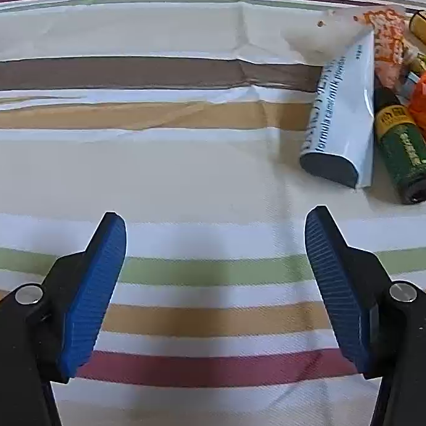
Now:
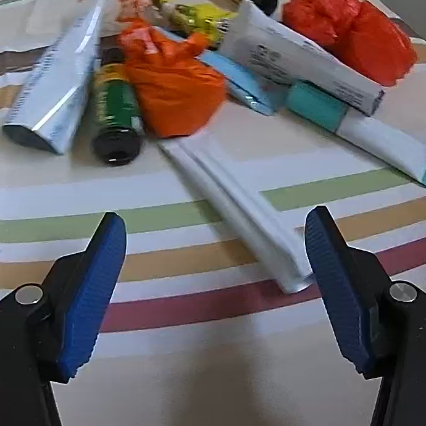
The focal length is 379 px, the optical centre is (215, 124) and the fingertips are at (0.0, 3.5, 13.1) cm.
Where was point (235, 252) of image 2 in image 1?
out of view
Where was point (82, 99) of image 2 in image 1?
[372, 135]
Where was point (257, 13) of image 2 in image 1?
out of view
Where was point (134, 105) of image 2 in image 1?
out of view
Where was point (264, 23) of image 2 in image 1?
out of view
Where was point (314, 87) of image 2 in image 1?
out of view
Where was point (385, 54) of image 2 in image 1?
out of view
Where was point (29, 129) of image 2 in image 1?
[348, 162]
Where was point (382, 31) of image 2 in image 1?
out of view
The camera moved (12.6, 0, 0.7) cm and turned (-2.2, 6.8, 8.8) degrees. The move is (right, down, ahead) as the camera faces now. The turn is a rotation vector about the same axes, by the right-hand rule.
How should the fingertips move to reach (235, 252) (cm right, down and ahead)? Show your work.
Same point in image 1: out of view, so can't triangulate
Depth by eye ≈ 14.2 cm
Right of the camera ≈ 0.8 cm
Down from the camera ≈ 5.0 cm
Offset = (right, down, depth) - fingertips = (0.8, 5.0, 14.2) - (0.0, 3.5, 13.1) = (0.8, 1.5, 1.1) cm
Would closing now pinch that exact spot? maybe
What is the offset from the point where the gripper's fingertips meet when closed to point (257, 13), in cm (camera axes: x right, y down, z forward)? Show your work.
Same point in image 1: out of view, so can't triangulate
Depth by eye ≈ 21.2 cm
Right of the camera ≈ 2.5 cm
Down from the camera ≈ -6.4 cm
Offset = (right, down, depth) - fingertips = (2.5, -6.4, 21.2) - (0.0, 3.5, 13.1) = (2.5, -9.9, 8.1) cm
Would closing now pinch that exact spot? no
